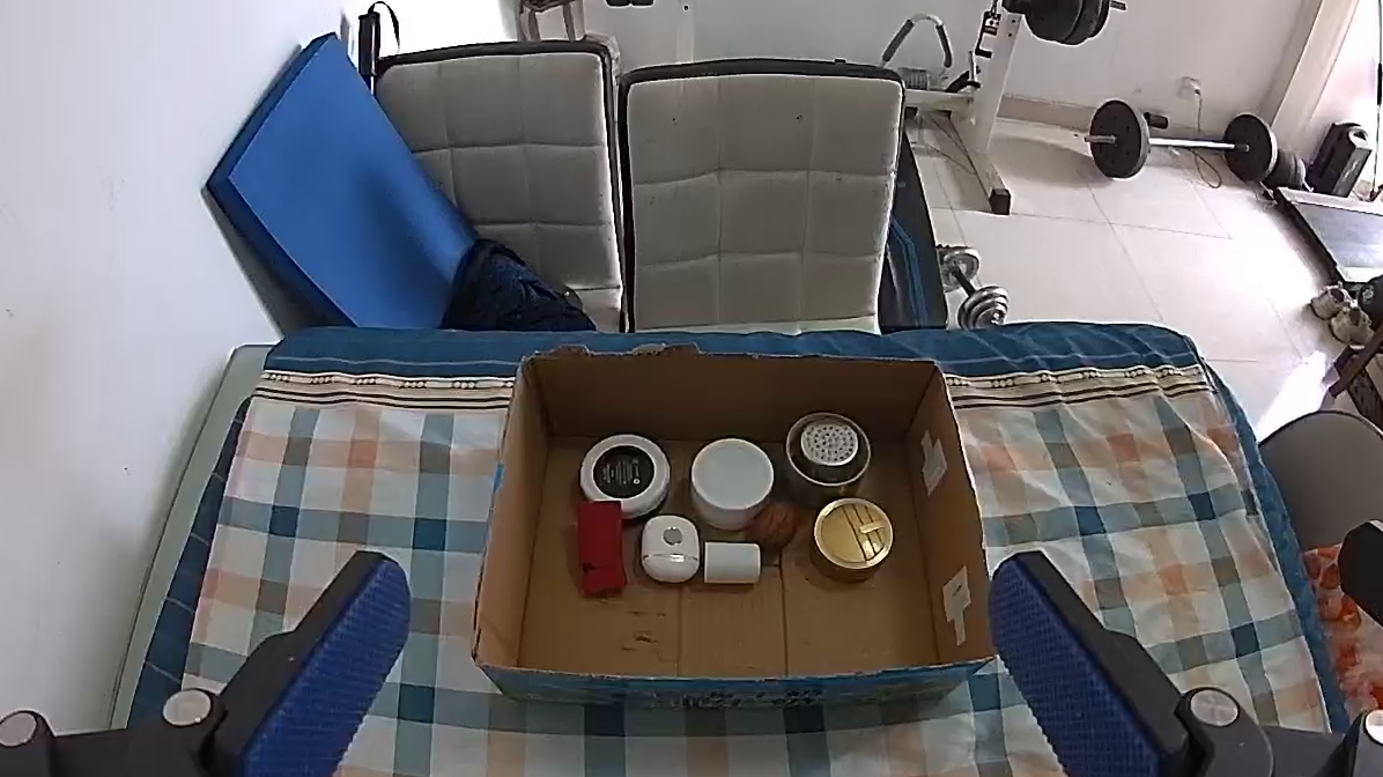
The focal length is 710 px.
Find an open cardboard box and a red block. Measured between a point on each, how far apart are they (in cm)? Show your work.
Open cardboard box: at (962, 488), depth ≈ 47.8 cm
Red block: at (599, 547), depth ≈ 51.5 cm
Gap in the image plane ≈ 26.8 cm
Depth gap = 51.5 - 47.8 = 3.7 cm
Distance = sqrt(gap in the image plane^2 + depth gap^2) = sqrt(26.8^2 + 3.7^2) = 27.1 cm
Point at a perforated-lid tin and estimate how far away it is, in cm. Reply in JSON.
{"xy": [828, 450], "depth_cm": 53.9}
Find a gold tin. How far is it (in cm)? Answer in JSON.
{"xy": [852, 534], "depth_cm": 51.9}
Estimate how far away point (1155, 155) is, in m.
2.33
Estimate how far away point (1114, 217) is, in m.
2.02
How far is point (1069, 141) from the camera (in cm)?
232.3
